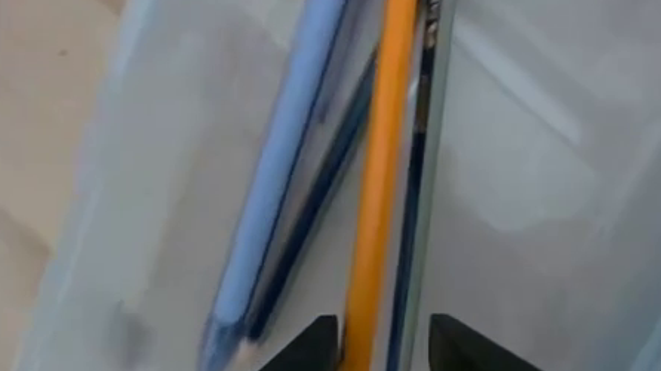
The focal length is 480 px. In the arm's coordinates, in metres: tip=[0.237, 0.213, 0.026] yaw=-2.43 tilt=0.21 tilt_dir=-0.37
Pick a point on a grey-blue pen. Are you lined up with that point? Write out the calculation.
Grey-blue pen: pixel (322, 11)
Spot straight below the gripper: (382, 331)
Gap right in the image ≈ -0.017 m
Gap up in the image ≈ 0.077 m
Image right, in the arm's axes = (cos(yaw), sin(yaw)) = (cos(-2.43), sin(-2.43)) = (-0.757, -0.653)
Image up, in the arm's axes = (-sin(yaw), cos(yaw)) = (0.653, -0.757)
Move = gap right * image right + gap up * image up = -0.017 * (-0.757, -0.653) + 0.077 * (0.653, -0.757) = (0.063, -0.047) m
Goal = tip + move = (0.237, 0.213) + (0.063, -0.047) = (0.300, 0.166) m
Length of the move = sqrt(0.063^2 + (-0.047)^2) = 0.079 m
Lined up (within 0.02 m)? 0.079 >= 0.02, so no
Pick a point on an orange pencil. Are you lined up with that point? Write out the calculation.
Orange pencil: pixel (365, 290)
Spot straight below the gripper: (382, 331)
Gap right in the image ≈ -0.004 m
Gap up in the image ≈ 0.009 m
Image right, in the arm's axes = (cos(yaw), sin(yaw)) = (cos(-2.43), sin(-2.43)) = (-0.757, -0.653)
Image up, in the arm's axes = (-sin(yaw), cos(yaw)) = (0.653, -0.757)
Move = gap right * image right + gap up * image up = -0.004 * (-0.757, -0.653) + 0.009 * (0.653, -0.757) = (0.009, -0.004) m
Goal = tip + move = (0.237, 0.213) + (0.009, -0.004) = (0.246, 0.209) m
Length of the move = sqrt(0.009^2 + (-0.004)^2) = 0.010 m
Lined up (within 0.02 m)? 0.010 < 0.02, so yes
